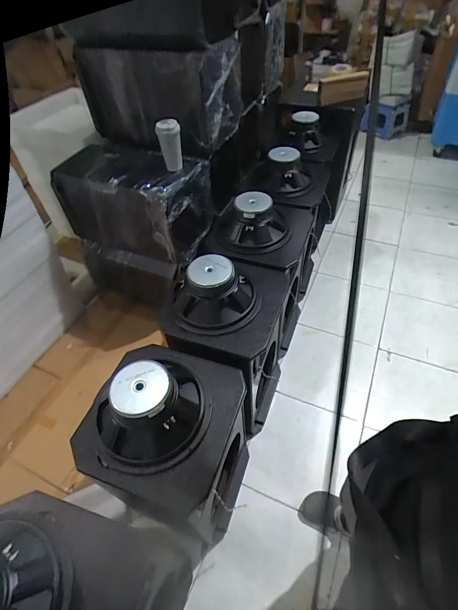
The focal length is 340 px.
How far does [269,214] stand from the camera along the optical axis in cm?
117.0

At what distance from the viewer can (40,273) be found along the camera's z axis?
59.39 inches

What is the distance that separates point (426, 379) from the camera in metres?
1.47

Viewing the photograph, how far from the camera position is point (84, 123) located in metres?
1.48

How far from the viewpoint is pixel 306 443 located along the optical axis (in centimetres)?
131.3

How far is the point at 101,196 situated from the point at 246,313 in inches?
31.62

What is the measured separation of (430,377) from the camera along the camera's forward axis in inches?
57.84

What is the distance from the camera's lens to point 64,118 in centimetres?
151.5

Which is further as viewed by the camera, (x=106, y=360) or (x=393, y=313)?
(x=393, y=313)

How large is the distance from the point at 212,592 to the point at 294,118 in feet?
6.65

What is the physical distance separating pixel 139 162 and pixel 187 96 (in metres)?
0.41

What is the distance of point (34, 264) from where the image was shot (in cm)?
147.6

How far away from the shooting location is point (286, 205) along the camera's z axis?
1.33 m

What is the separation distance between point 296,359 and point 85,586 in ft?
3.64

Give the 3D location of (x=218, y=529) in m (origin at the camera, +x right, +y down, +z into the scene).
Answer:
(-0.036, 0.742, 1.106)

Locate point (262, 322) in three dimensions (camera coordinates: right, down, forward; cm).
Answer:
(9.7, 5.0, 96.9)

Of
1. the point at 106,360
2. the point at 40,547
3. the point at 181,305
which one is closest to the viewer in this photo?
the point at 40,547

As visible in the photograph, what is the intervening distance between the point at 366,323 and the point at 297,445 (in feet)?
2.32

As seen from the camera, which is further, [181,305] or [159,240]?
[159,240]

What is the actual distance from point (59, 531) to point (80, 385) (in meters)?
0.84

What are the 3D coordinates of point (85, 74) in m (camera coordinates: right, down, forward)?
(-0.564, -0.909, 1.319)

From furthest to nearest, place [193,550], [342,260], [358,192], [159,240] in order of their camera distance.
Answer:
[358,192] → [342,260] → [159,240] → [193,550]

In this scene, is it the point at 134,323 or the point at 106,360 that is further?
the point at 134,323
